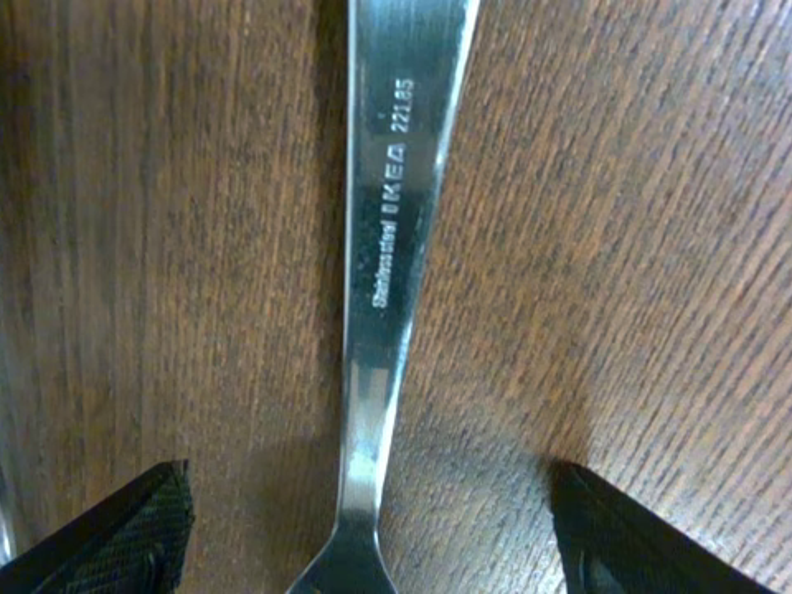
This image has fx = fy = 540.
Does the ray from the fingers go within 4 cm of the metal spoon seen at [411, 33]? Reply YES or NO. NO.
